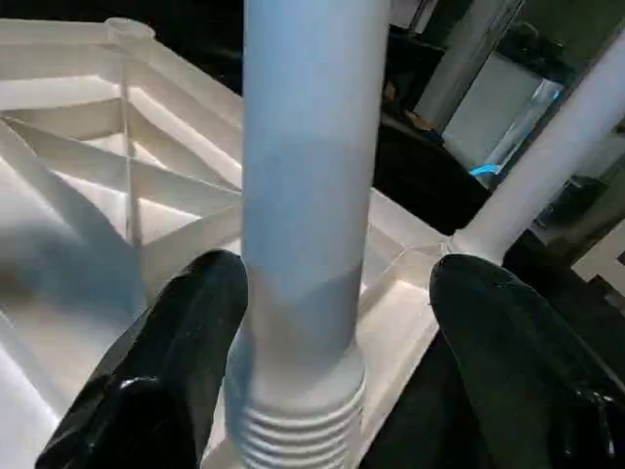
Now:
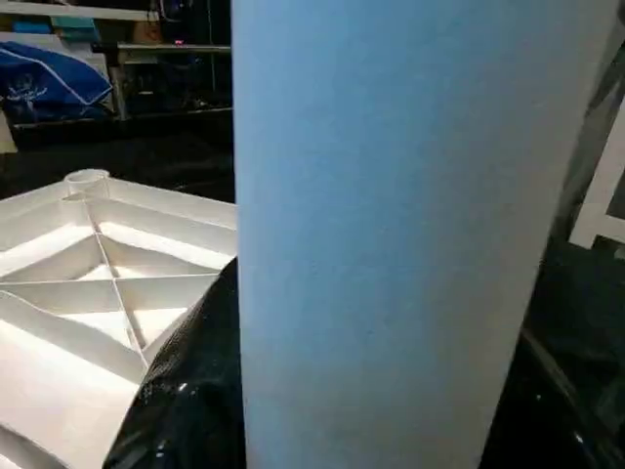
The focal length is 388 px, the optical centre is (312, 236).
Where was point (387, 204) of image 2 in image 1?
out of view
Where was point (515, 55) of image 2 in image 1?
out of view
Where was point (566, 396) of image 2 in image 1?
on the gripper
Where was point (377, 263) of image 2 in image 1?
out of view
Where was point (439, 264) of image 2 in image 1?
out of view
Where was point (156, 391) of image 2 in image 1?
on the gripper
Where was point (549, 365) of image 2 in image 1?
on the gripper
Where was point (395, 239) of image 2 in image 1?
out of view
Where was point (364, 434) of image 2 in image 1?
out of view
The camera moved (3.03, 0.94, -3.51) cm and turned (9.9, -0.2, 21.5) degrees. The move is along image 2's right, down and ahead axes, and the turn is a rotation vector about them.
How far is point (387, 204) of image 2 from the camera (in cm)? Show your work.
Same point in image 1: out of view, so can't triangulate
Depth by eye ~ 5.1 cm
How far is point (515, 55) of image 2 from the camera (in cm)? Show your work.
Same point in image 1: out of view, so can't triangulate
Depth by eye ~ 4.4 cm
